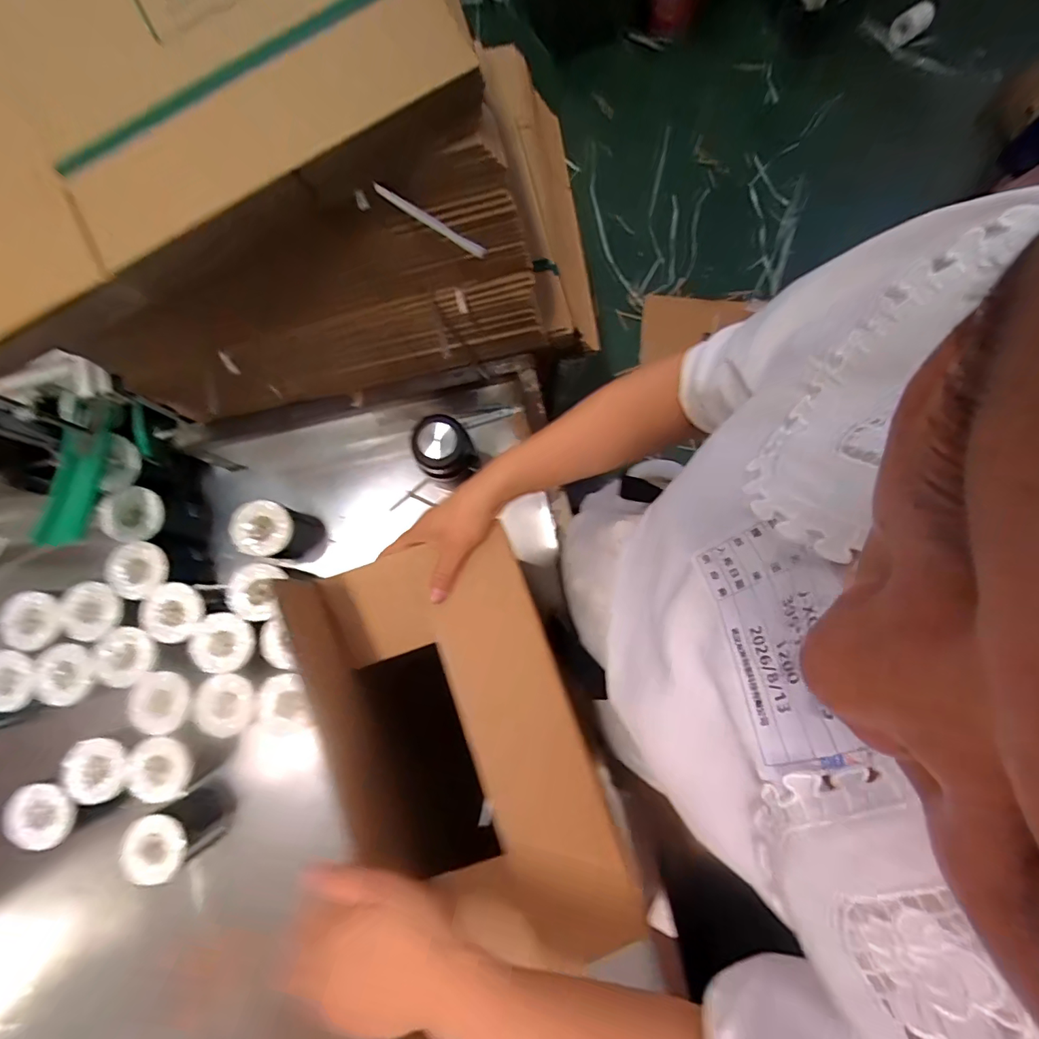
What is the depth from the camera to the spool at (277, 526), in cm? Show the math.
Edges: (228, 524), (326, 538)
Real size across the view ≈ 17.6 cm
Size in the image = sqrt((326 - 228)^2 + (538 - 524)^2) = 99 px
Focal length ≈ 490 px
Distance from the camera = focal length * real size / size in the image = 490 * 17.6 / 99 = 87.1 cm
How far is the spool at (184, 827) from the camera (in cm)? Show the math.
Edges: (120, 868), (236, 803)
Real size across the view ≈ 21.6 cm
Size in the image = sqrt((236 - 120)^2 + (868 - 803)^2) = 133 px
Distance from the camera = focal length * real size / size in the image = 490 * 21.6 / 133 = 79.6 cm
